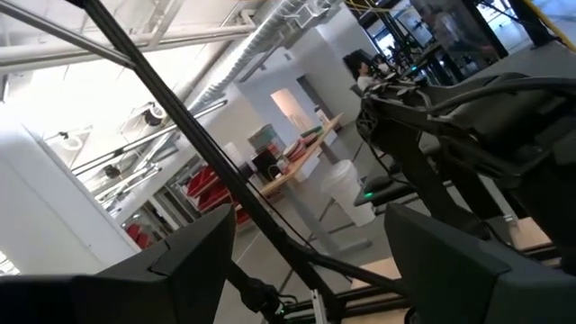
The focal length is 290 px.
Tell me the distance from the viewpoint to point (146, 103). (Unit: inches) 180.2in.
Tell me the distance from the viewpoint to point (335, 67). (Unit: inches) 199.0in.
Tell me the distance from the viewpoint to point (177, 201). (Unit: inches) 192.8in.
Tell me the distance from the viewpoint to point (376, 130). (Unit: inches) 17.5in.
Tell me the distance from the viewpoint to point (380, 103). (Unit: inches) 14.9in.
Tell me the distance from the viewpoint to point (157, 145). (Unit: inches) 196.2in.
